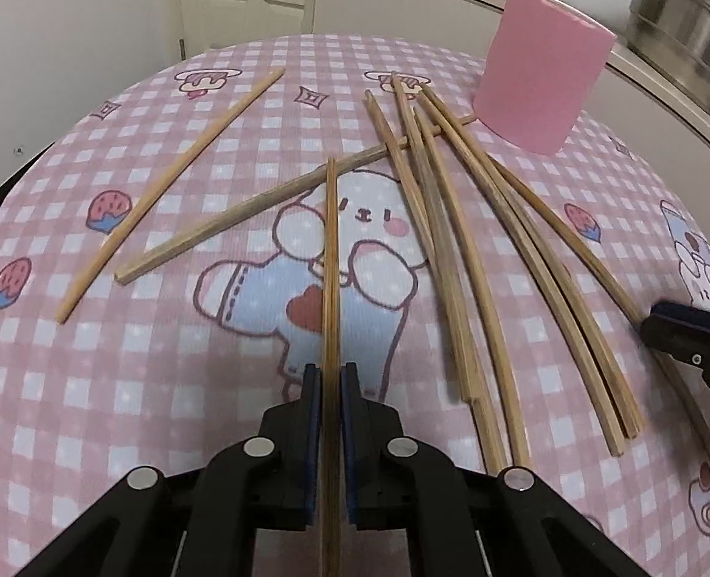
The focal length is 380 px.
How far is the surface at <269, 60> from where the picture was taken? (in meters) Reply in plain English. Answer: The surface at <269, 60> appears at a camera distance of 0.268 m.
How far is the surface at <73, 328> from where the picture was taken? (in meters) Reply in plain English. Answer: The surface at <73, 328> appears at a camera distance of 0.124 m.
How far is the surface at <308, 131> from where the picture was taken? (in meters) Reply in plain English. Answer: The surface at <308, 131> appears at a camera distance of 0.214 m.
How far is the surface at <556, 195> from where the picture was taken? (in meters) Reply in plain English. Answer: The surface at <556, 195> appears at a camera distance of 0.219 m.
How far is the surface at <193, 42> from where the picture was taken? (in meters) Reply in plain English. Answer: The surface at <193, 42> appears at a camera distance of 1.211 m.
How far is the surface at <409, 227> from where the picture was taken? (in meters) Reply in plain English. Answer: The surface at <409, 227> appears at a camera distance of 0.180 m.
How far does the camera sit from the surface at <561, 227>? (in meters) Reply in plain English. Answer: The range from the camera to the surface at <561, 227> is 0.195 m.
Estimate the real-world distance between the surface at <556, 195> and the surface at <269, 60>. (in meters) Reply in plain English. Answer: From the surface at <556, 195> to the surface at <269, 60> it is 0.246 m.
